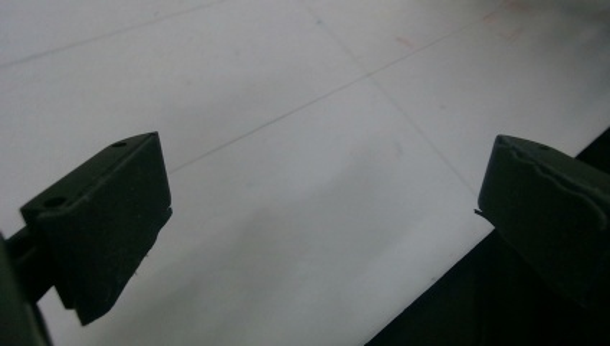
Tell me which of point (x=85, y=146) and point (x=354, y=95) sits nearer to the lens.

Between point (x=85, y=146) and point (x=354, y=95), the one closer to the camera is point (x=85, y=146).

How far are point (x=521, y=33) and point (x=85, y=146) from each other?

Taking depth into account, point (x=521, y=33) and point (x=85, y=146) are 289 mm apart.

What depth would a depth sensor at the camera report for point (x=521, y=33)?

The distance between the lens and point (x=521, y=33) is 228 mm.

Work out how far point (x=328, y=33) is from the camera's viewpoint.

Point (x=328, y=33) sits 198 mm from the camera.

